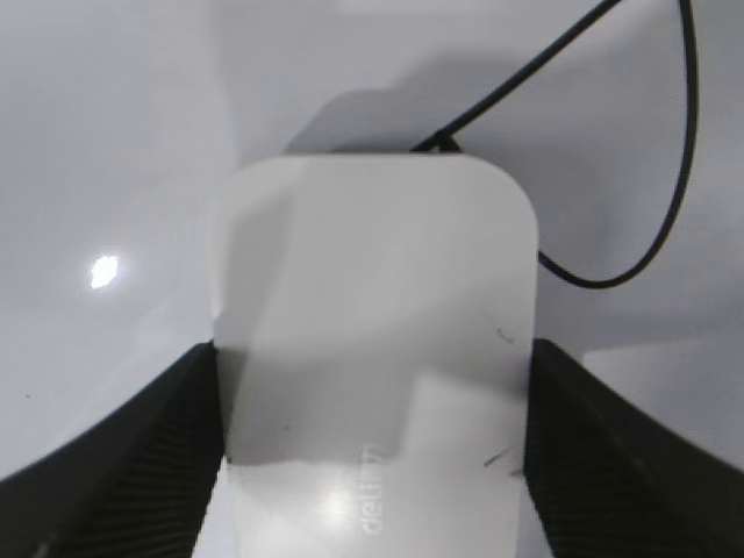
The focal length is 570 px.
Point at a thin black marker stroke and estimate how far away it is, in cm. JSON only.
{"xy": [669, 224], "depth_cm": 13.4}
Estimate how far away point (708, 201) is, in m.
0.132
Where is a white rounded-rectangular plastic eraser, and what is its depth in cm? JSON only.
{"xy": [379, 337], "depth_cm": 10.9}
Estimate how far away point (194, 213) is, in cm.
13.8
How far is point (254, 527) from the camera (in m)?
0.117
